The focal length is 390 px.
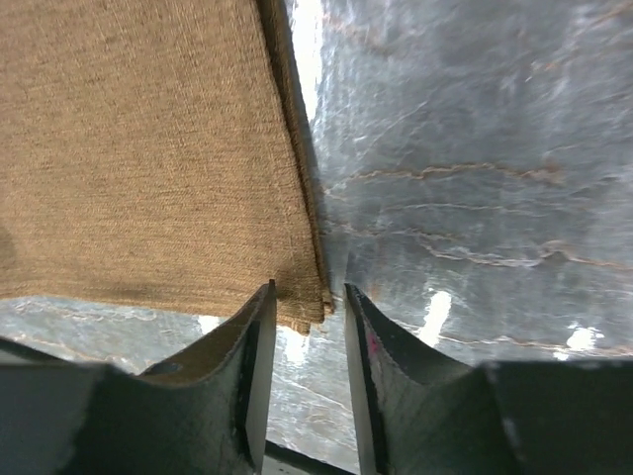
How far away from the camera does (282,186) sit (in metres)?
0.137

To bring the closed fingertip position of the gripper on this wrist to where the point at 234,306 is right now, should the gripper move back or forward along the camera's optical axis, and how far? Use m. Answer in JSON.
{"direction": "forward", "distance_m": 0.029}

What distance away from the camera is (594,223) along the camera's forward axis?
0.369 feet

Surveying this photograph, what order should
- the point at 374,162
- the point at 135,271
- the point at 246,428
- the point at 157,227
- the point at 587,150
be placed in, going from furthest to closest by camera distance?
the point at 135,271 → the point at 157,227 → the point at 374,162 → the point at 587,150 → the point at 246,428

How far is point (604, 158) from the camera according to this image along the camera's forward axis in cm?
10.3

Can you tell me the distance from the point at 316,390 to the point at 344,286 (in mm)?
81

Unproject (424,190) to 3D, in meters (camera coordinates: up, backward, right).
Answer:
(0.015, -0.124, 0.035)

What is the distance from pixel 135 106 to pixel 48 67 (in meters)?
0.037

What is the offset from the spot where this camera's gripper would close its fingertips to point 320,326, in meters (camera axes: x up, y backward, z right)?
(-0.019, -0.026, 0.005)

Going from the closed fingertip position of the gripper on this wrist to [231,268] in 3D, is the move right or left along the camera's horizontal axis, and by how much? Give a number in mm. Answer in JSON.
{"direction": "left", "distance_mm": 34}

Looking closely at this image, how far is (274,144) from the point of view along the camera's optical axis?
12.9 centimetres

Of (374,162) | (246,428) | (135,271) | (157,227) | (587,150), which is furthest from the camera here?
(135,271)

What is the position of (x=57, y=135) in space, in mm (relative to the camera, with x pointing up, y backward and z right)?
(43, -159, -107)

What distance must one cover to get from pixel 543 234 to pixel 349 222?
6.2 cm

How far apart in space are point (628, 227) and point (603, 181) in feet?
0.055

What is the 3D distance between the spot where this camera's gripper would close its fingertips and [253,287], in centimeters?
3.0

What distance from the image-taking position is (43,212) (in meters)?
0.191

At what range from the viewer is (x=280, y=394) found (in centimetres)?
21.6

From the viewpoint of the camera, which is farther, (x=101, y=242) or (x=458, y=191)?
(x=101, y=242)

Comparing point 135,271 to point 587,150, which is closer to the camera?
point 587,150

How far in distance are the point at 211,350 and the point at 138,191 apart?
0.102m

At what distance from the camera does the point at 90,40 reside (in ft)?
0.432

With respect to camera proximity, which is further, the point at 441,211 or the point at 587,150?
the point at 441,211

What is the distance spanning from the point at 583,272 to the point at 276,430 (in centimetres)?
19.5

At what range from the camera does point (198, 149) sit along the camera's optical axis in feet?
0.460

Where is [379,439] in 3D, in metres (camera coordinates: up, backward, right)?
(-0.037, -0.070, 0.012)

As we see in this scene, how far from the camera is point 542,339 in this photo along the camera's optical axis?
0.460ft
